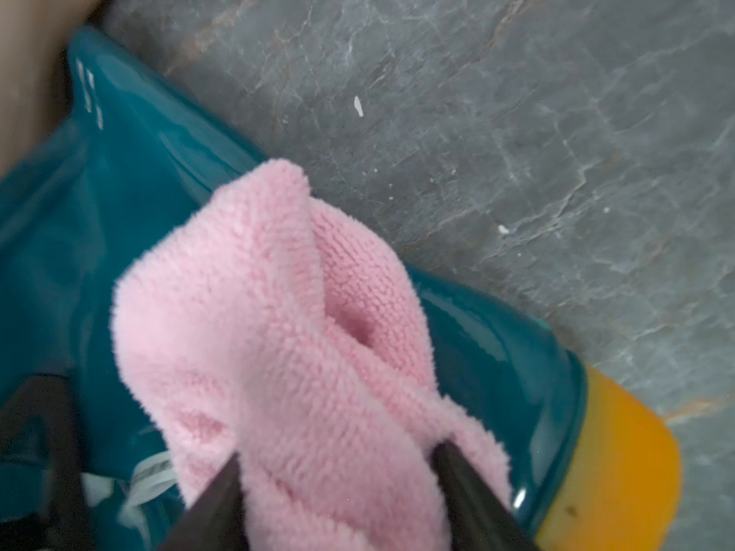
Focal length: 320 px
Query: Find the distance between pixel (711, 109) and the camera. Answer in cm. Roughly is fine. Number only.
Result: 13
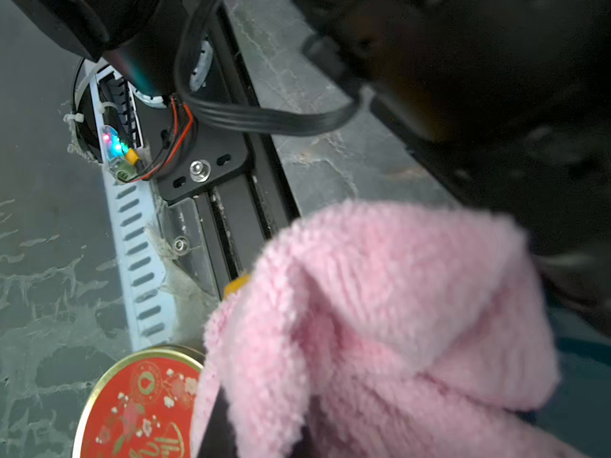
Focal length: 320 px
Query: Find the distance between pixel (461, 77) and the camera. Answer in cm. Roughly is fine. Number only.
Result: 7
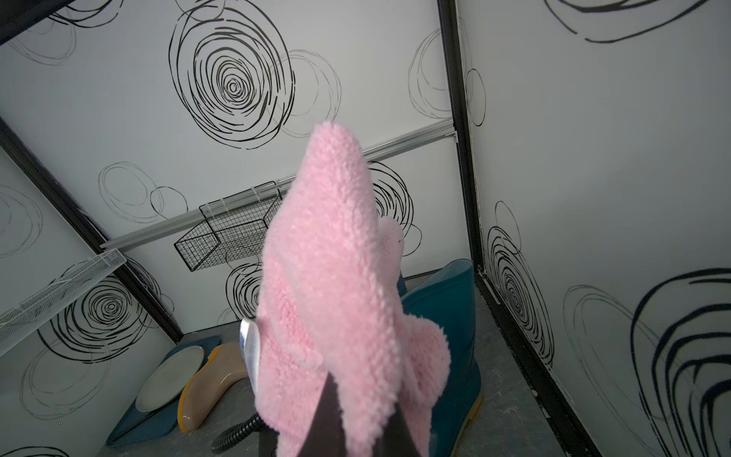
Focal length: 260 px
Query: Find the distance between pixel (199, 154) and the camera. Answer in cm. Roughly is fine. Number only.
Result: 75
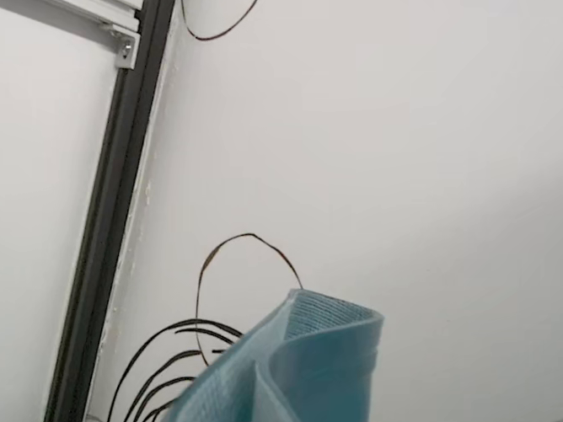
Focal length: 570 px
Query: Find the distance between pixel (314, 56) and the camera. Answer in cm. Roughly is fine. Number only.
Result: 43
